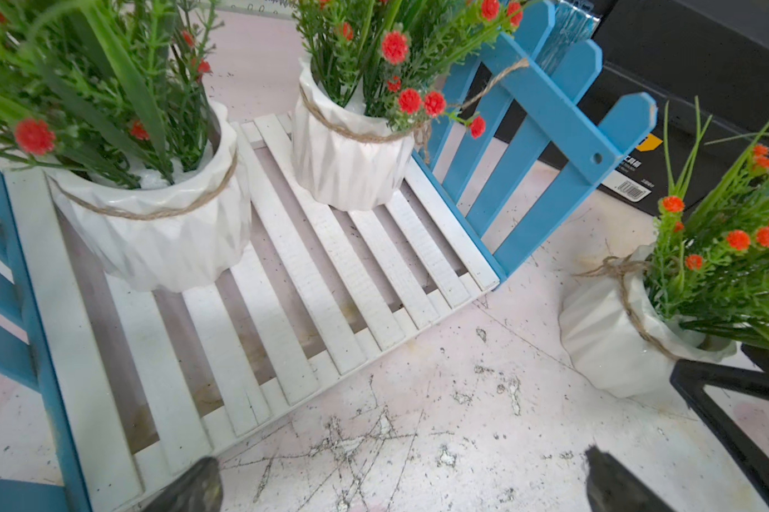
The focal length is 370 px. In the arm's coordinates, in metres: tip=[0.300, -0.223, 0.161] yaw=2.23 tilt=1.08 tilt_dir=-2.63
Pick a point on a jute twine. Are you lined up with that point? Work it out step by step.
Jute twine: pixel (618, 266)
Where the gripper would land if lowered vertically: (338, 510)
Error right in the picture ≈ 0.177 m
Error up in the picture ≈ 0.137 m
Picture right, in the arm's axes = (cos(yaw), sin(yaw)) = (cos(2.23), sin(2.23)) = (-0.612, 0.790)
Picture up, in the arm's axes = (-sin(yaw), cos(yaw)) = (-0.790, -0.612)
Move = error right × picture right + error up × picture up = 0.177 × (-0.612, 0.790) + 0.137 × (-0.790, -0.612) = (-0.217, 0.056) m
Target = tip + move = (0.300, -0.223) + (-0.217, 0.056) = (0.083, -0.167) m
Distance to move = √((-0.217)² + 0.056²) = 0.224 m
Lined up (within 0.02 m)? 0.224 ≥ 0.02, so no
